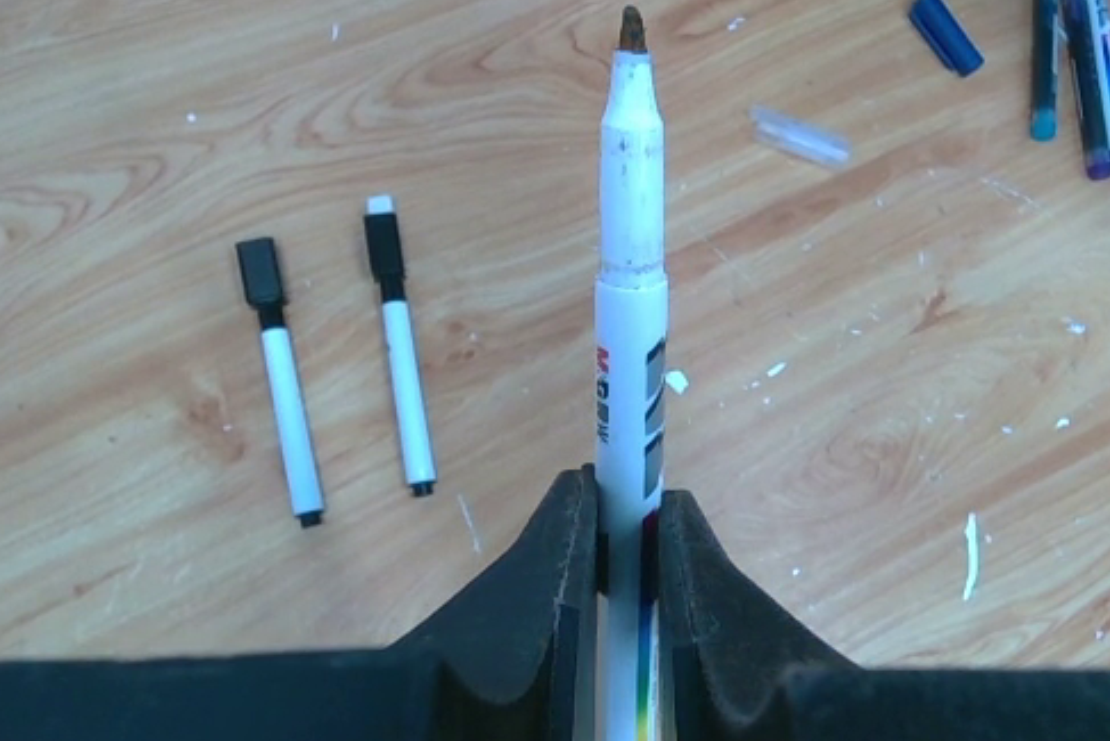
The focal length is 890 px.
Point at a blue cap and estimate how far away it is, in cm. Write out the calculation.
Location: (931, 14)
Edges: (918, 1), (972, 72)
Size in the image = √((972 − 918)² + (72 − 1)²) = 89 px
Actual size ≈ 3.9 cm
Distance from the camera = focal length × actual size / size in the image = 890 × 3.9 / 89 = 39.0 cm
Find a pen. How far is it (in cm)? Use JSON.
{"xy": [632, 292], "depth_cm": 11.7}
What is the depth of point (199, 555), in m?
0.304
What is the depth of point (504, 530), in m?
0.323
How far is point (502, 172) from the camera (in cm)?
35.0
